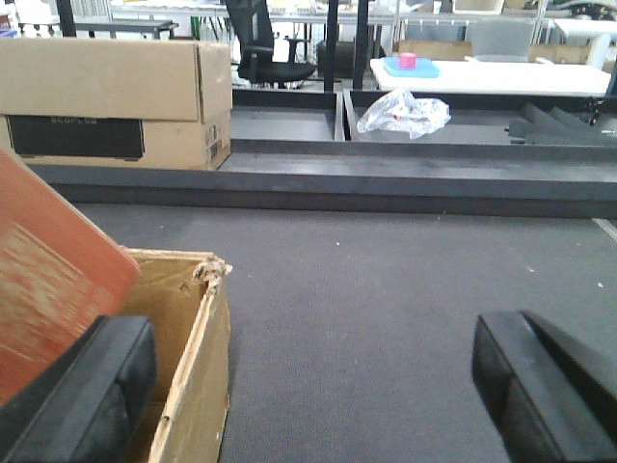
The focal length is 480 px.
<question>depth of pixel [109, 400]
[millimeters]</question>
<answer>81 millimeters</answer>
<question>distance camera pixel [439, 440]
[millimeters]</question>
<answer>485 millimeters</answer>
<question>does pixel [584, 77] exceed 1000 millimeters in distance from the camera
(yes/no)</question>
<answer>Yes</answer>
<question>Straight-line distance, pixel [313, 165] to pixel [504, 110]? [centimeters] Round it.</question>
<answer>111 centimeters</answer>
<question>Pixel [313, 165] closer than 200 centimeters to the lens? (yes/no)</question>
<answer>Yes</answer>
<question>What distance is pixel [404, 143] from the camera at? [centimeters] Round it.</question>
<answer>113 centimeters</answer>
